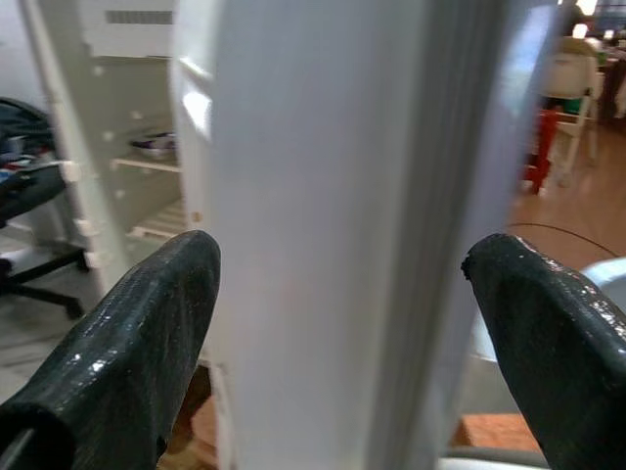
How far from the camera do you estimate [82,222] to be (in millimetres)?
795

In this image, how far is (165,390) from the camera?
0.07 m

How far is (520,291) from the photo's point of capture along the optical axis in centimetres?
7.7

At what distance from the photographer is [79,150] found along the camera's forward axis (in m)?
0.74

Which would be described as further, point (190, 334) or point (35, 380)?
point (190, 334)

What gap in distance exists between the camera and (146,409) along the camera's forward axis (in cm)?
6.4

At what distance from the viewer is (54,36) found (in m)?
0.66

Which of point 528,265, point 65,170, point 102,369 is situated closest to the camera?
point 102,369

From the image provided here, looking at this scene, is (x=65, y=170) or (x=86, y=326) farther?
(x=65, y=170)

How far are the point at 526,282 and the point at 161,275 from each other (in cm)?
6.9

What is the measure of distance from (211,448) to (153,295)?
34.93 inches

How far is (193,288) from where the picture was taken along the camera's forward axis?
8.2cm

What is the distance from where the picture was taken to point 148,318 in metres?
0.06

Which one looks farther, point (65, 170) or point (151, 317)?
point (65, 170)

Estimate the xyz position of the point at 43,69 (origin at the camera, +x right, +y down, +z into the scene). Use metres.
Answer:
(-0.447, -0.268, 0.663)

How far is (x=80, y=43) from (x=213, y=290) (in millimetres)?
792

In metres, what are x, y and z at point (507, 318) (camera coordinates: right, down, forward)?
(0.041, 0.019, 0.082)

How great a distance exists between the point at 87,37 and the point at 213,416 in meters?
0.75

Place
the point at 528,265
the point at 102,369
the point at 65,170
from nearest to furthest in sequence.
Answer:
1. the point at 102,369
2. the point at 528,265
3. the point at 65,170

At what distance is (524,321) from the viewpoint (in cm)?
7.6

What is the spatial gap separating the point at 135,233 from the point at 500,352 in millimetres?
899

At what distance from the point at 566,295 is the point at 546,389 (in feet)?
0.06

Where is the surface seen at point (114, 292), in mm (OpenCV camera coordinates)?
(-36, 12, 73)
